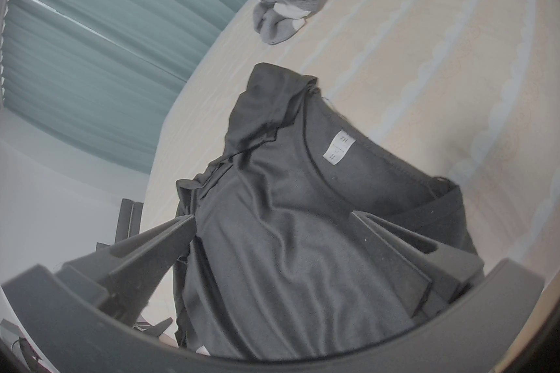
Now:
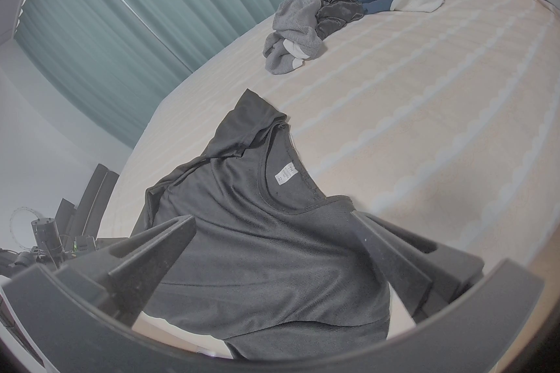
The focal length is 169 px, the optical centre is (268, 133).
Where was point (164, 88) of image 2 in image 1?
[164, 106]
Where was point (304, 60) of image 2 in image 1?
[305, 18]
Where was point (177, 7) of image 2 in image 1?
[151, 22]
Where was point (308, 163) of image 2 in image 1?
[364, 125]
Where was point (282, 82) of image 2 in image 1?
[288, 48]
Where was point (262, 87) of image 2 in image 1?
[267, 59]
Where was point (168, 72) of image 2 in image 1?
[164, 89]
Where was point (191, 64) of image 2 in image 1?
[184, 75]
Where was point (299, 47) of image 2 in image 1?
[294, 6]
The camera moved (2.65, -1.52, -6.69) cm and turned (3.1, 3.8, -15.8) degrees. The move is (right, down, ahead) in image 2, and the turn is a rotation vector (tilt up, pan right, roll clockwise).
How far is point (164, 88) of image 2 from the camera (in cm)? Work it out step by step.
In image 1: (164, 106)
Lens distortion: too large to triangulate
Depth ≈ 160.0 cm
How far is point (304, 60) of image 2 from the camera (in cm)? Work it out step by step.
In image 1: (305, 18)
Lens distortion: too large to triangulate
Depth ≈ 38.5 cm
